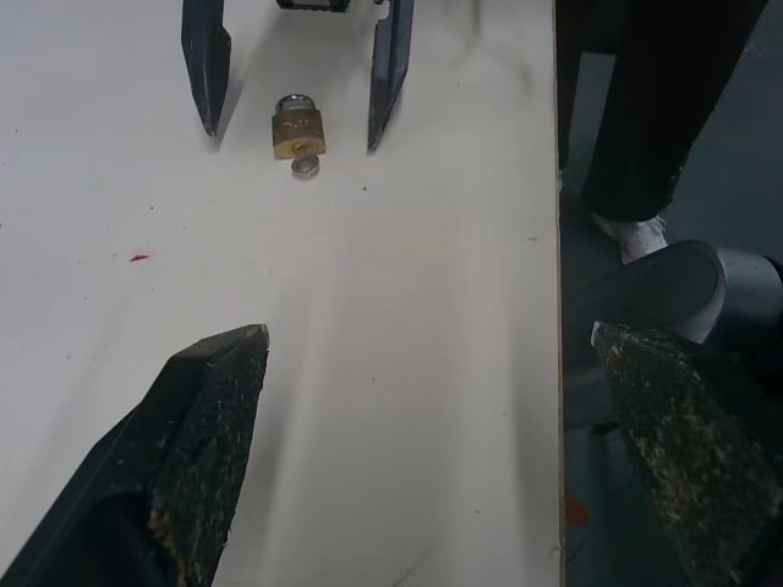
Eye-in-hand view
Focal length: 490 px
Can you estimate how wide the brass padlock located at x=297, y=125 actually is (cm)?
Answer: My estimate is 2.2 centimetres.
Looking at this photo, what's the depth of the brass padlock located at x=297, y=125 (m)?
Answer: About 0.215 metres from the camera.
